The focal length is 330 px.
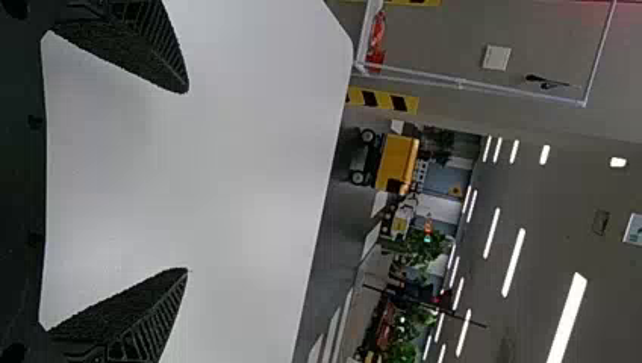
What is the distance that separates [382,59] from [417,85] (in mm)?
278

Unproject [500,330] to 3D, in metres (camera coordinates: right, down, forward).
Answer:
(3.124, 2.626, 5.663)

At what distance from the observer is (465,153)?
11.57 m

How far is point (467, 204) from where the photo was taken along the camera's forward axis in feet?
37.43

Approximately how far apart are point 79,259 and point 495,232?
8793 millimetres

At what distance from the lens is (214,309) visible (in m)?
0.34

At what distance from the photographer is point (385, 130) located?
5309mm

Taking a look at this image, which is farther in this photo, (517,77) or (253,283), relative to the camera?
(517,77)

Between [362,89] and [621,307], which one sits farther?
[621,307]

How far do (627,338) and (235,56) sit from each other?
367.3cm

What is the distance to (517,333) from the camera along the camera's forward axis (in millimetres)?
4873

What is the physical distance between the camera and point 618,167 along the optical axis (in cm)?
329.1

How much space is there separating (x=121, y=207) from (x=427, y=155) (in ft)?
41.03

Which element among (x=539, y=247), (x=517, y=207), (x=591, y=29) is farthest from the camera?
(x=517, y=207)

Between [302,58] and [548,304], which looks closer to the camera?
[302,58]

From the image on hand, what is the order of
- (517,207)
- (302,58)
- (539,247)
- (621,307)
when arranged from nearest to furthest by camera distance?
(302,58) → (621,307) → (539,247) → (517,207)

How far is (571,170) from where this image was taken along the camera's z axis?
4.39 metres

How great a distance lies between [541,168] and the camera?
18.470 ft

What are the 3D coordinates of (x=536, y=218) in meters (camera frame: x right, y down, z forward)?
(3.497, 0.624, 5.276)

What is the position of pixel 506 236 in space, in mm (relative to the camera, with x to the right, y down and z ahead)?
(3852, 1178, 6774)

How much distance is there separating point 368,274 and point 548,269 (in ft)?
12.88

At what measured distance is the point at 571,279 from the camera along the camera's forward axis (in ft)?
12.02

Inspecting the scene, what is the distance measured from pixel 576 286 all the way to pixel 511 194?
4.21 m
